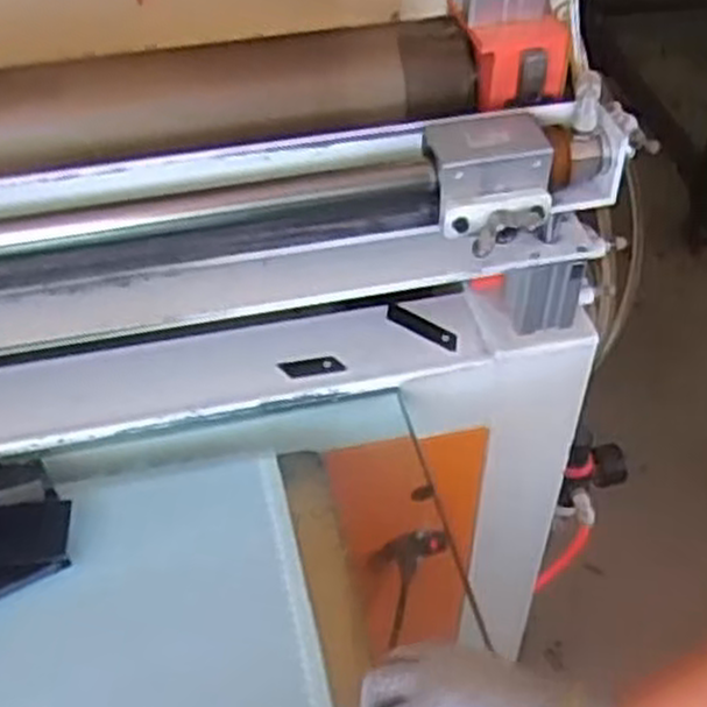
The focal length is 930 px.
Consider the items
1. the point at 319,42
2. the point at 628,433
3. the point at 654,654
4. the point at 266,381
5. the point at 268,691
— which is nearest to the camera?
the point at 268,691

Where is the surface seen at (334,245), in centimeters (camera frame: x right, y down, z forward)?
(-1.2, -6.8, 58.3)

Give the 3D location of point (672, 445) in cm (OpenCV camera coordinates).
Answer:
(54.3, 15.6, 158.8)

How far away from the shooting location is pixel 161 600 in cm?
57.6

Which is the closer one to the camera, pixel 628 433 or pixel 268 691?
pixel 268 691

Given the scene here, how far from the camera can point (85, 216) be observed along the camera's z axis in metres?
0.56

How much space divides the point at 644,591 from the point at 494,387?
2.975ft

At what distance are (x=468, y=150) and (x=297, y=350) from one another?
216 millimetres

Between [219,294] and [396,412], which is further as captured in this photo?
[396,412]

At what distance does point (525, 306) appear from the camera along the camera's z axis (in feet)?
2.16

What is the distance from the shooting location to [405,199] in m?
0.59

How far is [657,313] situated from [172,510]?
129.4cm

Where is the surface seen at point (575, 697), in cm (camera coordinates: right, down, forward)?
(10.7, 16.5, 45.0)

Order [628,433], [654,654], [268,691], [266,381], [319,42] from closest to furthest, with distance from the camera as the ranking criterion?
[268,691] < [319,42] < [266,381] < [654,654] < [628,433]

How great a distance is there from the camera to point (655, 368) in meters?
1.63

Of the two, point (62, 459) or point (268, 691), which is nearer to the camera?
point (268, 691)

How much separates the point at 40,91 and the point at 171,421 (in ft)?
0.78

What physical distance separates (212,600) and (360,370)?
20.0 centimetres

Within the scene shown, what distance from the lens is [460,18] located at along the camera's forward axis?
2.035 feet

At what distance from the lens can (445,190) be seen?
56.7 centimetres

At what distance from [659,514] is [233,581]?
111.7 centimetres

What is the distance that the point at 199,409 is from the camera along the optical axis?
2.194ft

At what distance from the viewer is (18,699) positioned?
529 millimetres
